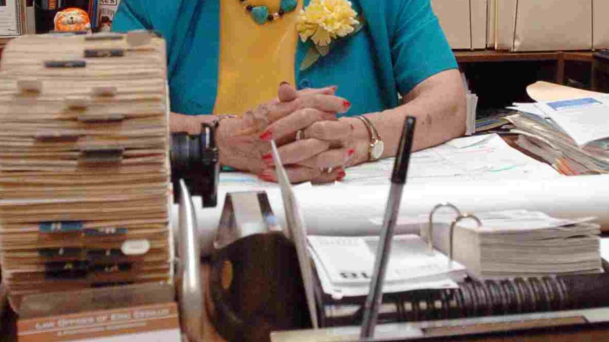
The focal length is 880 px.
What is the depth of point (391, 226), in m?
0.604
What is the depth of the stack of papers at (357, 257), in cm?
71.2
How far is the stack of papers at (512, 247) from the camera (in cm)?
70.7
